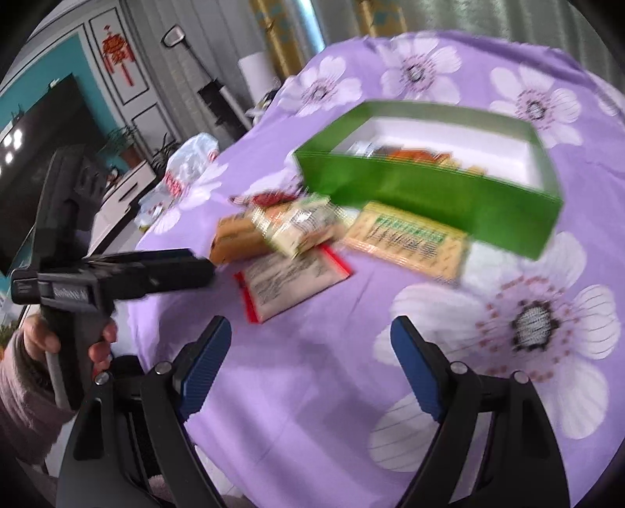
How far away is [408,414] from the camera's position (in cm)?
11.6

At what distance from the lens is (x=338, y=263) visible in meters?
0.21

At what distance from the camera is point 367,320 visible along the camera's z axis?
0.561 feet

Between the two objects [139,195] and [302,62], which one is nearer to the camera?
[302,62]

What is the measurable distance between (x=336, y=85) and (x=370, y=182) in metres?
0.53

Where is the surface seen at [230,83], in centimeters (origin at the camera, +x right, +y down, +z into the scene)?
(-54.9, -113.6, 121.3)

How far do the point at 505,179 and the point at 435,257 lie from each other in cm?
19.1

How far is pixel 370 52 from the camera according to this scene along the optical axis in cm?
43.9

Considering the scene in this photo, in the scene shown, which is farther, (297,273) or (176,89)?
(176,89)

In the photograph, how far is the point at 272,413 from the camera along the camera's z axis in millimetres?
139

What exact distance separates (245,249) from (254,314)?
0.07m

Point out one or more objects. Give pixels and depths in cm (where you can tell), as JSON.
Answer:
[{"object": "open green box", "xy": [430, 195], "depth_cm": 18.6}, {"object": "television", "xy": [39, 156]}, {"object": "purple flowered cloth", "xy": [313, 410], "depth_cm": 13.4}, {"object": "plastic bag", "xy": [191, 160], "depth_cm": 74.5}]

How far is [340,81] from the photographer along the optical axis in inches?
21.35

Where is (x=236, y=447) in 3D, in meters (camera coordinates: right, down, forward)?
(-0.055, 0.136, 0.123)

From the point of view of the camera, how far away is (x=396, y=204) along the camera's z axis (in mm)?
219

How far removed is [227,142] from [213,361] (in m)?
2.03

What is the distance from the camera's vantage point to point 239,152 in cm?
48.5

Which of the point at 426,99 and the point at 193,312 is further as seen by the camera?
the point at 426,99
